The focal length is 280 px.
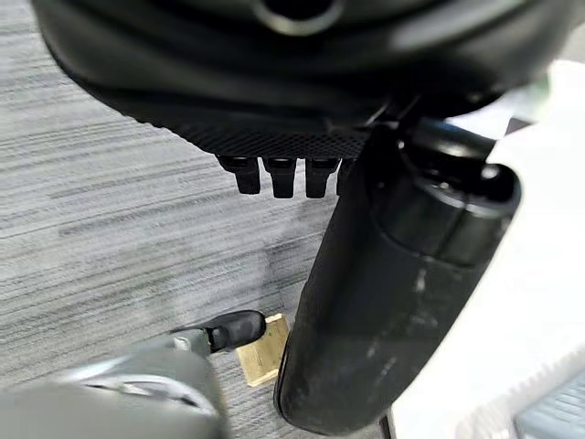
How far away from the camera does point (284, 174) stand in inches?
5.77

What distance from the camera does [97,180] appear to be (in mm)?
621

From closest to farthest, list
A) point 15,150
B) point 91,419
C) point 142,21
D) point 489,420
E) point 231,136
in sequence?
point 142,21
point 231,136
point 91,419
point 489,420
point 15,150

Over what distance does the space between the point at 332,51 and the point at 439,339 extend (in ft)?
0.212

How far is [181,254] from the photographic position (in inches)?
24.94

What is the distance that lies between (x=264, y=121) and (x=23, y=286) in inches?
29.80

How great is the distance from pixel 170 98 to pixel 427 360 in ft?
0.277

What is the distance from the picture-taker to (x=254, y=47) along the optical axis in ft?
0.150

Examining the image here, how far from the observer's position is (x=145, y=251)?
2.026ft

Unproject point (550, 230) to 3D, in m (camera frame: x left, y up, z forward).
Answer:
(-0.376, -0.001, 0.425)

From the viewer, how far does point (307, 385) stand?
3.41 inches

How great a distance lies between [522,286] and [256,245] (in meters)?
0.514

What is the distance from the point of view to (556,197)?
43.9cm

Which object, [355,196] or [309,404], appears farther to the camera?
[309,404]

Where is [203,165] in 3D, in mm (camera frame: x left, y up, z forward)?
(249, 160, 680)

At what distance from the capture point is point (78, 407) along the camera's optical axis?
0.116 meters

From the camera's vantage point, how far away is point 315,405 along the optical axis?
8.9cm

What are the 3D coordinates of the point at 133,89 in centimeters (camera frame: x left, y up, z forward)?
(3.4, 2.8, 5.5)

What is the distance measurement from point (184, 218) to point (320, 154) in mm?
627

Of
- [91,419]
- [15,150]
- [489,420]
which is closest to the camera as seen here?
[91,419]

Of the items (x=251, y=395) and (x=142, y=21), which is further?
(x=251, y=395)

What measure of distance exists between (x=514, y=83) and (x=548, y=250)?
1.638ft
